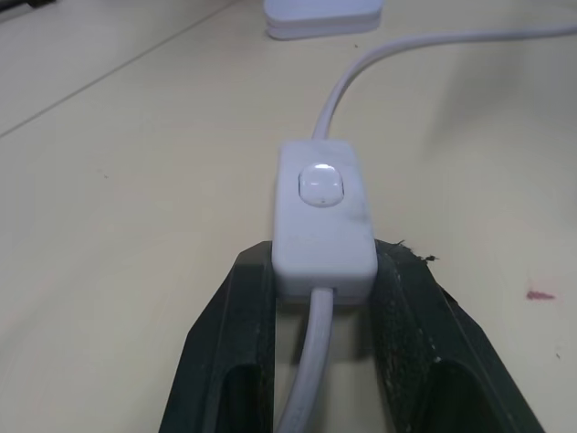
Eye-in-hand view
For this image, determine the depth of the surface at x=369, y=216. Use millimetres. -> 88 mm
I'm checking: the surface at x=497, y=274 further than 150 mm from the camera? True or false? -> False
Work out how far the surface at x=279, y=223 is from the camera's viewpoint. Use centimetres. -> 8.7 cm
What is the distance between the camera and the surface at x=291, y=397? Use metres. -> 0.069 m
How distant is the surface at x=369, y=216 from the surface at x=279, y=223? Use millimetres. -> 22 mm
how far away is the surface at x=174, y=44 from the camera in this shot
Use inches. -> 9.1 in
